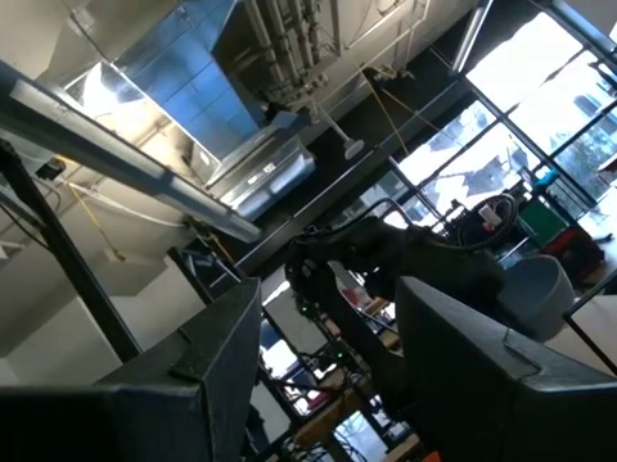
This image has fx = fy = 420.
Compare the depth of point <357, 180> and point <90, 235>; which is closer to the camera? Tell me briefly.

It looks like point <90, 235> is nearer.

Give me the direct distance from point <357, 180> to point <90, 235>. I need it in metres. Tell me briefly.

~2.46 m

What's the camera depth reading for point <553, 63> in metres? Tell me briefly.

Roughly 3.81 m from the viewpoint.

I'd like the distance from the camera to point <464, 57>. I need it in metres. Tell me briefly.

Around 4.00 m.

distance from camera to point <219, 195> in metres? Tell me briefly.

It's 3.74 m away.

Estimate the distance that separates point <607, 75> and point <219, 195>. I need it in metres. Tell me briefly.

I get 3.49 m.

Camera-to-point <329, 69> range in metres? Tell me briefly.

I'd say 3.43 m.

At what distance from the camera does point <607, 75> appear in metres? Tell me briefly.

About 3.55 m from the camera.

